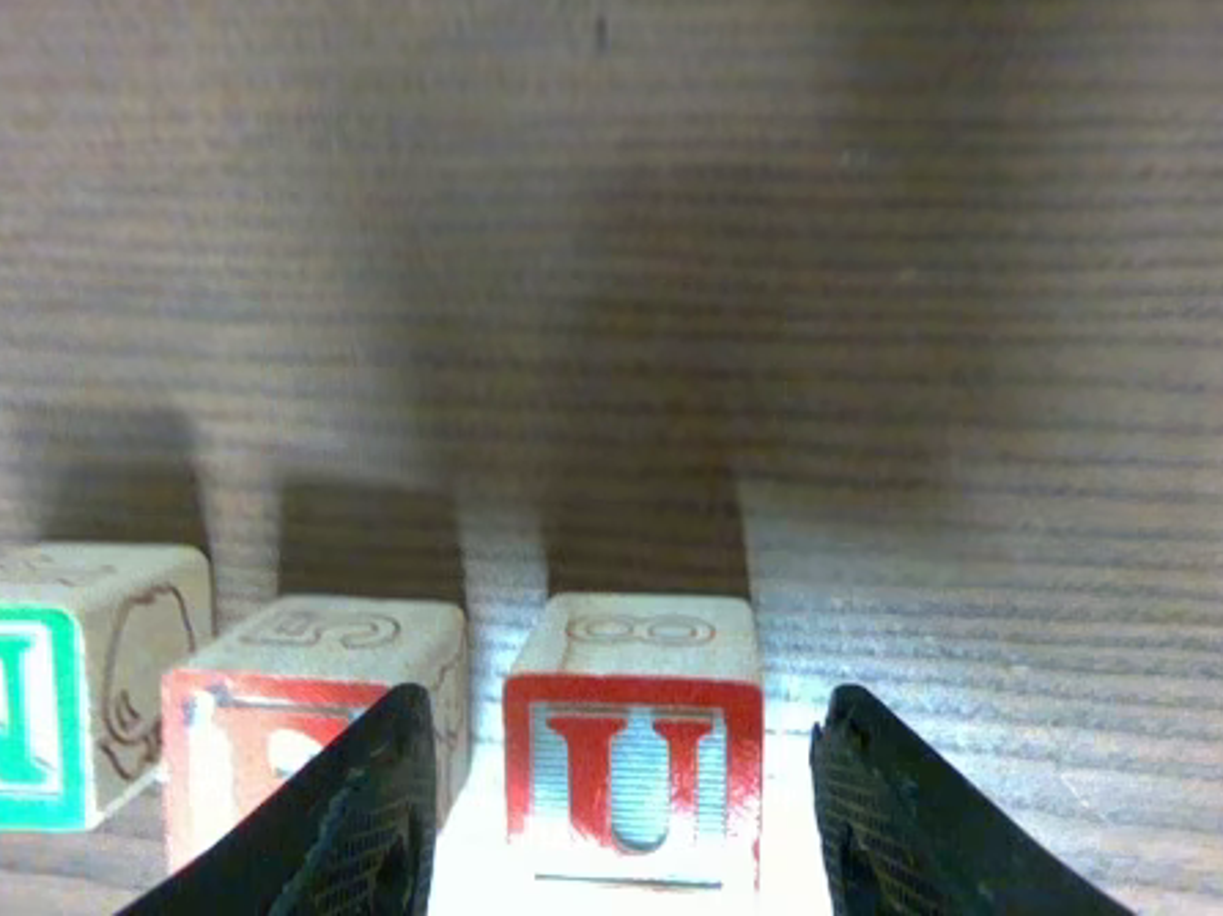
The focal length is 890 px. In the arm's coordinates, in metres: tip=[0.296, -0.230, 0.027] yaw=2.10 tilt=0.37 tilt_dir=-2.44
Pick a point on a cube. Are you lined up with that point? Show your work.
Cube: at (632, 695)
Where the gripper would land: (609, 737)
Offset right in the image ≈ 0.003 m
Offset up in the image ≈ 0.005 m
Image right, in the arm's axes = (cos(yaw), sin(yaw)) = (cos(2.10), sin(2.10)) = (-0.505, 0.863)
Image up, in the arm's axes = (-sin(yaw), cos(yaw)) = (-0.863, -0.505)
Move = offset right × image right + offset up × image up = 0.003 × (-0.505, 0.863) + 0.005 × (-0.863, -0.505) = (-0.006, 0.000) m
Target = tip + move = (0.296, -0.230) + (-0.006, 0.000) = (0.290, -0.230) m
Length of the move = √((-0.006)² + 0.000²) = 0.006 m
Lined up (within 0.02 m)? 0.006 < 0.02, so yes
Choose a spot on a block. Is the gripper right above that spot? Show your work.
Block: at (23, 651)
Where the gripper would land: (609, 737)
Offset right in the image ≈ -0.072 m
Offset up in the image ≈ 0.004 m
Image right, in the arm's axes = (cos(yaw), sin(yaw)) = (cos(2.10), sin(2.10)) = (-0.505, 0.863)
Image up, in the arm's axes = (-sin(yaw), cos(yaw)) = (-0.863, -0.505)
Move = offset right × image right + offset up × image up = -0.072 × (-0.505, 0.863) + 0.004 × (-0.863, -0.505) = (0.033, -0.064) m
Target = tip + move = (0.296, -0.230) + (0.033, -0.064) = (0.329, -0.294) m
Length of the move = √(0.033² + (-0.064)²) = 0.072 m
Lined up (within 0.02 m)? 0.072 ≥ 0.02, so no
